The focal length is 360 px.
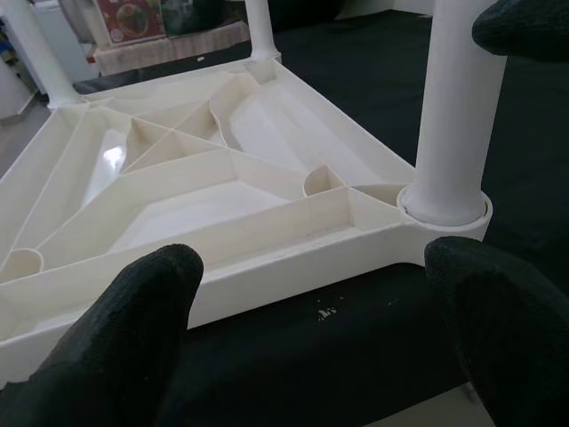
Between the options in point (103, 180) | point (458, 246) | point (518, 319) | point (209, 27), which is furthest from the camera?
point (209, 27)

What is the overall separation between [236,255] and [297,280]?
5.3cm

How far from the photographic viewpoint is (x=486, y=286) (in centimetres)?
7.4

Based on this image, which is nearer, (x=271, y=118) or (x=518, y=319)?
(x=518, y=319)

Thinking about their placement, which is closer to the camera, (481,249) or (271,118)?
(481,249)

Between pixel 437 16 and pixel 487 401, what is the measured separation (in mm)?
156

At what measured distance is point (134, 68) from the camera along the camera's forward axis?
3.640ft

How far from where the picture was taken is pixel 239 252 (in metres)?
0.240

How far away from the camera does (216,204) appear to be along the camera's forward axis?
0.305m

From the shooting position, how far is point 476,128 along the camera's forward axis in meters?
0.177

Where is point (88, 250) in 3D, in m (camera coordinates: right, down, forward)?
(-0.150, 0.028, 0.268)

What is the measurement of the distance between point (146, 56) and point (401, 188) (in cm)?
110.6

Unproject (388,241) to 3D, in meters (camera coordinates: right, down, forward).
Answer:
(0.055, 0.016, 0.209)

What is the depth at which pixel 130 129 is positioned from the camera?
413mm

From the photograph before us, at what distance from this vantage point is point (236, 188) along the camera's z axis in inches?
12.69

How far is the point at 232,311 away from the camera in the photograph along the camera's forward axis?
0.675ft

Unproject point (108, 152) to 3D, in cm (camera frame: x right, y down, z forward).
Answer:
(-21.6, -7.1, 43.0)

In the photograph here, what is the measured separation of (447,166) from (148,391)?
17.2 centimetres

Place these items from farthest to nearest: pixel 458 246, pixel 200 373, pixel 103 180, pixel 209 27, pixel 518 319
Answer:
pixel 209 27, pixel 103 180, pixel 200 373, pixel 458 246, pixel 518 319

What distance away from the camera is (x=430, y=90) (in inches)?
7.06

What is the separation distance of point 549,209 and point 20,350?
31.7cm

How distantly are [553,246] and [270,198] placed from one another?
0.637ft

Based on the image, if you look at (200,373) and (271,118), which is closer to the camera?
(200,373)
